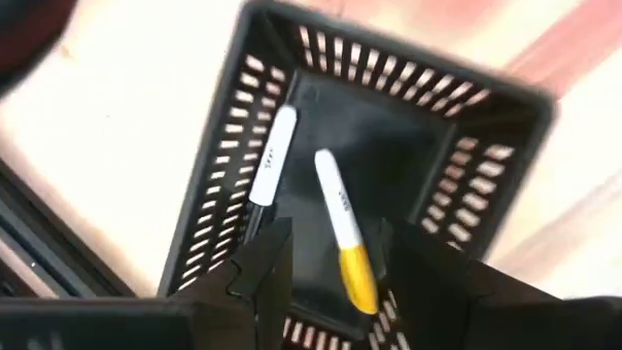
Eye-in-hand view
camera-to-point column 272, row 298 distance: 7.3 cm
point column 609, row 117 camera depth: 15.3 cm
Distance (point column 2, row 112, point column 336, row 310): 23.0 cm
point column 336, row 310 camera range: 18.6 cm
